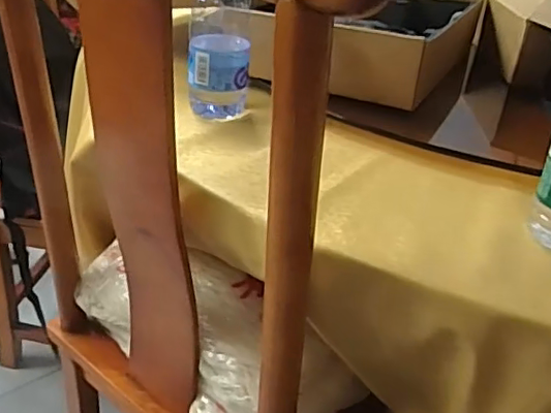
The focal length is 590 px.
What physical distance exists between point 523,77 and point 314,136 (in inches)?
19.86

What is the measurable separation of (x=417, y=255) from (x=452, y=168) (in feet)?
0.569

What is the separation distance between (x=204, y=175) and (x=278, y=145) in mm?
188

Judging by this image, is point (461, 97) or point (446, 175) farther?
point (461, 97)

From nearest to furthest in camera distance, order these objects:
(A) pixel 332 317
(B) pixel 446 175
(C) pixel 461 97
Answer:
(A) pixel 332 317 < (B) pixel 446 175 < (C) pixel 461 97

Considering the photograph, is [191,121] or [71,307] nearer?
[191,121]

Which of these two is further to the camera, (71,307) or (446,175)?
(71,307)

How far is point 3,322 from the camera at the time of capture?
47.99 inches

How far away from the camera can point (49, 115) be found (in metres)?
0.640

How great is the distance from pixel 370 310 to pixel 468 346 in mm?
78

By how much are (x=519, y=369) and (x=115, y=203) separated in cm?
38.5

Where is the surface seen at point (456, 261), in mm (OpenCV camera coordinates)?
(142, 43, 489)

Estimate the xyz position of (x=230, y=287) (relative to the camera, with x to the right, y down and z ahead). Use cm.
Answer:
(-5.8, 9.9, 72.8)

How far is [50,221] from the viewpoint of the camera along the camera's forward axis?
28.10 inches

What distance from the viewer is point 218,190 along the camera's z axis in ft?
1.816

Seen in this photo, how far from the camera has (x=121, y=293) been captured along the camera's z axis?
0.745 metres

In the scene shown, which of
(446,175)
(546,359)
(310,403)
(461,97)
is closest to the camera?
(546,359)

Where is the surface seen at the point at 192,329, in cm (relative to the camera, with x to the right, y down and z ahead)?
(-9.2, 13.4, 64.2)

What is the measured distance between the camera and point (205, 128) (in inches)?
26.05

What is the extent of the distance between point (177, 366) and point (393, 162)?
0.343 metres

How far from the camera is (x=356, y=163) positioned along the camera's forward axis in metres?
0.618

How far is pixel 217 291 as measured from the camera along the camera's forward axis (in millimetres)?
722

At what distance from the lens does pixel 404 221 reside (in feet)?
1.748
